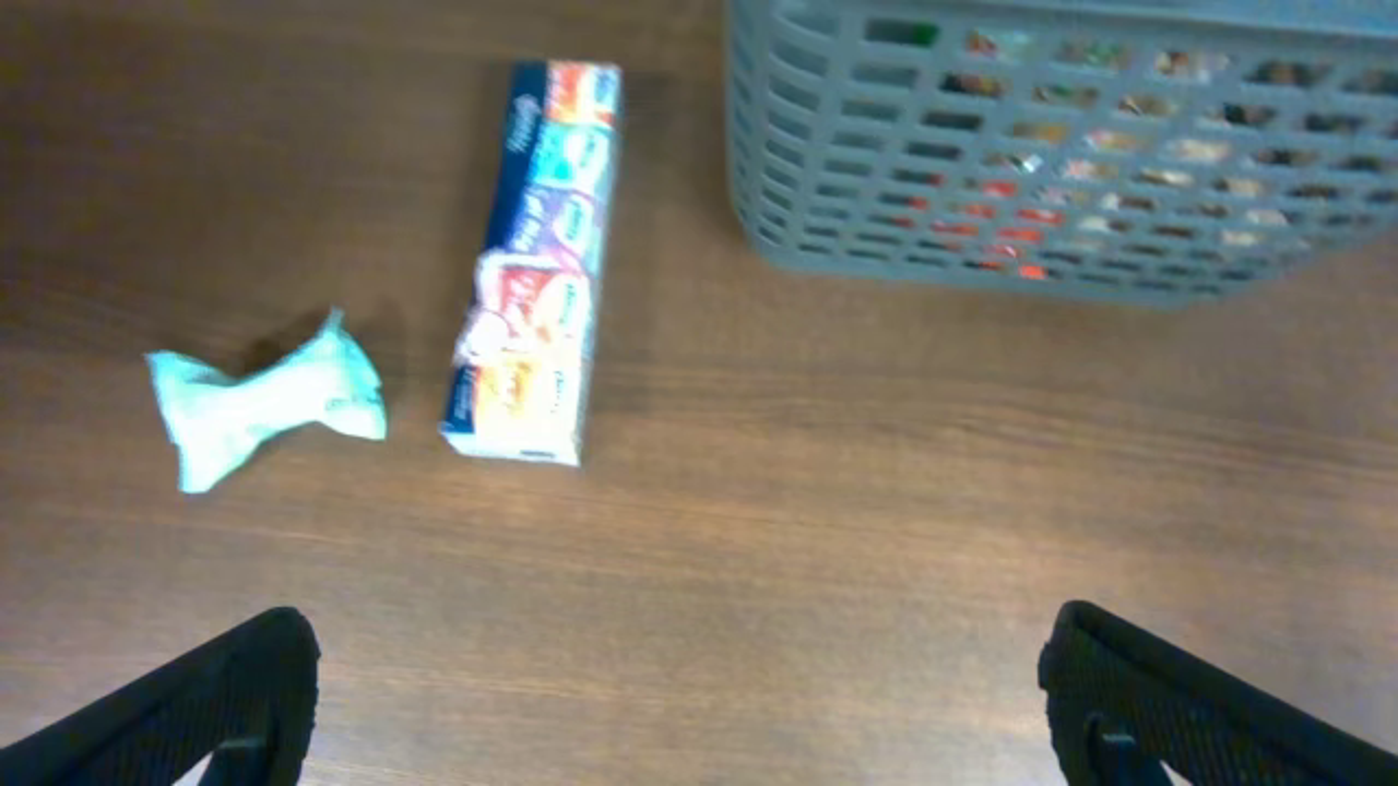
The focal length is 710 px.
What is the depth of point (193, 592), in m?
0.408
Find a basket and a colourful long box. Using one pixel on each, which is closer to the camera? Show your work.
Basket: pixel (1128, 153), depth ≈ 31.3 cm
Colourful long box: pixel (520, 363), depth ≈ 40.1 cm
Comparison: 31.3 < 40.1
Closer: basket
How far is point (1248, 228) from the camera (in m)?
0.371
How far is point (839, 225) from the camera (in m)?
0.402
